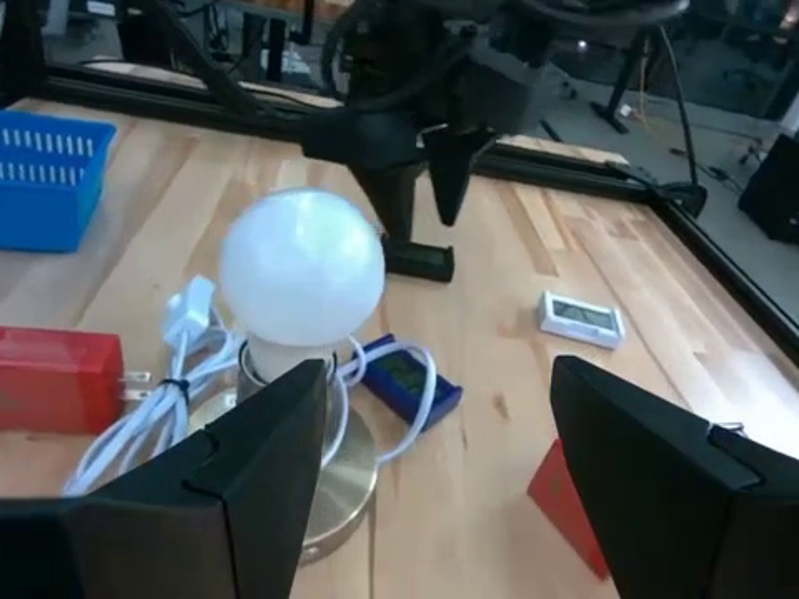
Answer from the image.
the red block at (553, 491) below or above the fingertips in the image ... below
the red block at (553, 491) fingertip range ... 8 inches
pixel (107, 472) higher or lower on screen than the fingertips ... lower
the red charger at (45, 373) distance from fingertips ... 8 inches
